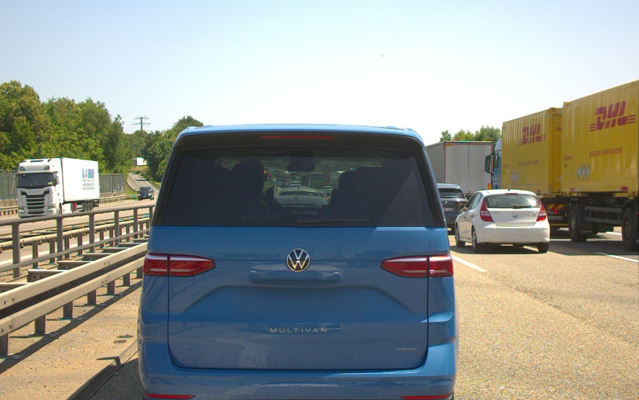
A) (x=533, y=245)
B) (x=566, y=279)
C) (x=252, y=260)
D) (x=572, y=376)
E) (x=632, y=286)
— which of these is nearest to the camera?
(x=252, y=260)

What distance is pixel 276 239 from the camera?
6.17 m

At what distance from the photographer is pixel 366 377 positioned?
245 inches

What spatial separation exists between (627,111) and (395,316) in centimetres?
2303

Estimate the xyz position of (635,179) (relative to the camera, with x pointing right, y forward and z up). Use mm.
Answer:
(7627, 27326, 390)

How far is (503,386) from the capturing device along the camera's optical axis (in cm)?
869

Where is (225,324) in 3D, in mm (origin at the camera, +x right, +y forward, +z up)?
(-501, 6224, -698)

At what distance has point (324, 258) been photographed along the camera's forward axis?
622 cm

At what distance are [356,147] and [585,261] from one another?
713 inches

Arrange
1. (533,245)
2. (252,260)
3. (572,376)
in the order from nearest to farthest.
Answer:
(252,260) < (572,376) < (533,245)

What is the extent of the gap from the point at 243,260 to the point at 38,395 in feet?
7.90

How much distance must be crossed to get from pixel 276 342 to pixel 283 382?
0.70 ft

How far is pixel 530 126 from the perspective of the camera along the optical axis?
1537 inches

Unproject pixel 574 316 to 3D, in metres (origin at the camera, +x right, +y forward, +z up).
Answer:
(3.05, 13.54, -1.42)

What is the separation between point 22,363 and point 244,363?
3.61m

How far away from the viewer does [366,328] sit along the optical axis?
6.21 meters

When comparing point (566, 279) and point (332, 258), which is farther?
point (566, 279)

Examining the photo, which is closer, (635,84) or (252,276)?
(252,276)

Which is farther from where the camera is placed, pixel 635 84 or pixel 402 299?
pixel 635 84

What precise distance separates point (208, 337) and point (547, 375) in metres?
3.98

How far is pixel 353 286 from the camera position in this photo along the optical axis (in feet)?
20.4

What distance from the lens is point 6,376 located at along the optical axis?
8.55 meters

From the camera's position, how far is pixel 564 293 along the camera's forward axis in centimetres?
1637
